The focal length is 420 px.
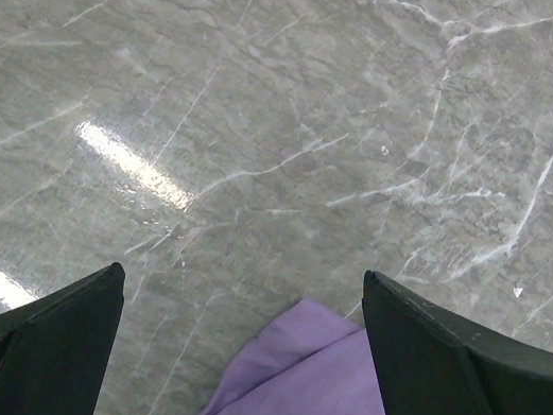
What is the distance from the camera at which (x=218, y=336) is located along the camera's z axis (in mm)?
288

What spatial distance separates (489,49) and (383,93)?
11.5cm

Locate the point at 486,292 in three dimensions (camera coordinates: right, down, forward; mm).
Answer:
(180, 73, 358)

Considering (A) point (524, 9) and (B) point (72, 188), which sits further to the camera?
(A) point (524, 9)

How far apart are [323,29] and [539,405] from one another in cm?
31.5

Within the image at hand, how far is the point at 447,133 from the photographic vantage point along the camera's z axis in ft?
1.163

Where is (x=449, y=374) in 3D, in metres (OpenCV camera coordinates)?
(0.034, 0.033, 0.081)

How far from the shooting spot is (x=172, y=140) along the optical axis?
0.939 feet

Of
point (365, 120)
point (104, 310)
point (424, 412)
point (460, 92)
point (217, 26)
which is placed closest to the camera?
point (424, 412)

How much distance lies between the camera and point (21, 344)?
8.2cm

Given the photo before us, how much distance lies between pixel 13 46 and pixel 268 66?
0.168 meters

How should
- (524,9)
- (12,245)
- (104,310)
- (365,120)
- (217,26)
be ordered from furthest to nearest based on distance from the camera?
(524,9), (365,120), (217,26), (12,245), (104,310)

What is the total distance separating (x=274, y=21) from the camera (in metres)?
0.313

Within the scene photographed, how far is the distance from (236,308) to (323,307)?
67 millimetres

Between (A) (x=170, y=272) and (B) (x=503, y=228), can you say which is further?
(B) (x=503, y=228)

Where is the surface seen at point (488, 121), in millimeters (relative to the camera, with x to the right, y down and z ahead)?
(183, -74, 368)

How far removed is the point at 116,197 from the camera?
273 millimetres

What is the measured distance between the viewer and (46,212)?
25.9 centimetres

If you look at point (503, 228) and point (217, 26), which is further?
point (503, 228)

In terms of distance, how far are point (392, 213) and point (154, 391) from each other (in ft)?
0.724

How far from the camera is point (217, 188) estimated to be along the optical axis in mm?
294

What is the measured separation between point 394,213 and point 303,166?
0.085m

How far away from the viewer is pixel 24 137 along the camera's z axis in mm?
258
